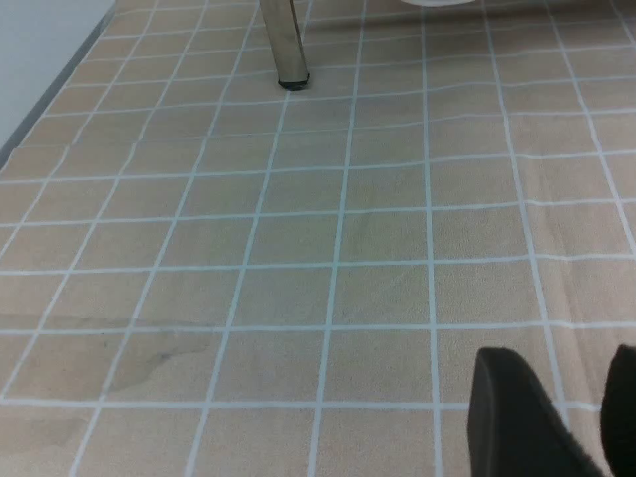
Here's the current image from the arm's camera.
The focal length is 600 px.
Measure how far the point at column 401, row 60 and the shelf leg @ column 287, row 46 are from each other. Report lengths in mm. About 89 millimeters.
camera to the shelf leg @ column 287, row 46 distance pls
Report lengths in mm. About 419 millimeters.
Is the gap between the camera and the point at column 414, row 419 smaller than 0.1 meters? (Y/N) N.
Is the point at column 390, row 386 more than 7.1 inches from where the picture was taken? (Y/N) Y.
